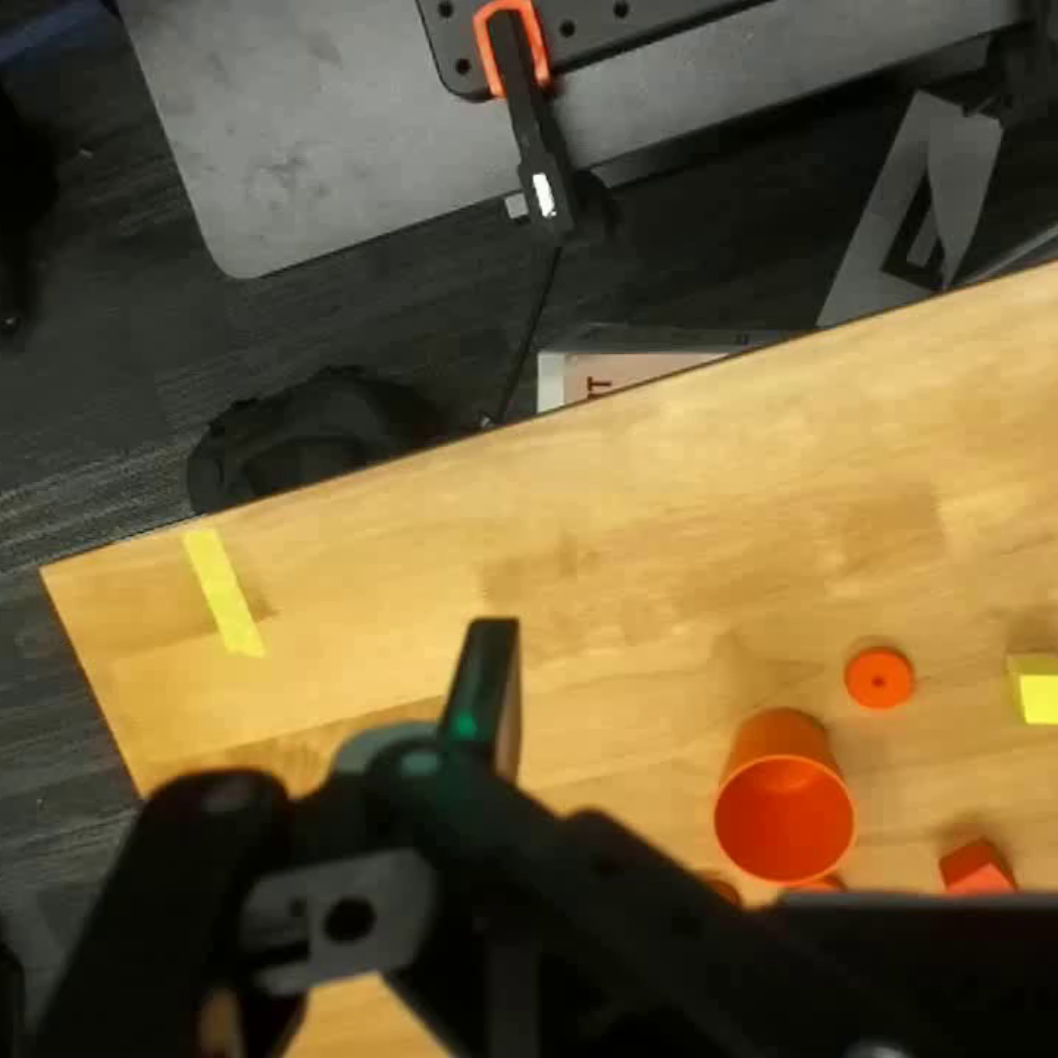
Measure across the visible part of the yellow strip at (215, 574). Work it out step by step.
Real size ≈ 8.7 cm
Opposite edges: (196, 529), (249, 656)
Apparent size = sqrt((249 - 196)^2 + (656 - 529)^2) = 138 px
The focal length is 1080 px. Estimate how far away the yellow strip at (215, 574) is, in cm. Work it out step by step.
Distance from the camera = focal length * real size / apparent size = 1080 * 8.7 / 138 = 68.1 cm
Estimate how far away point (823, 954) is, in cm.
7.9
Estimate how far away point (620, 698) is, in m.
0.66
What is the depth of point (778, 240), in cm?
133.7
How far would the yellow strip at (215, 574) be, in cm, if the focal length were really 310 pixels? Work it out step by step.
Distance from the camera = focal length * real size / apparent size = 310 * 8.7 / 138 = 19.5 cm
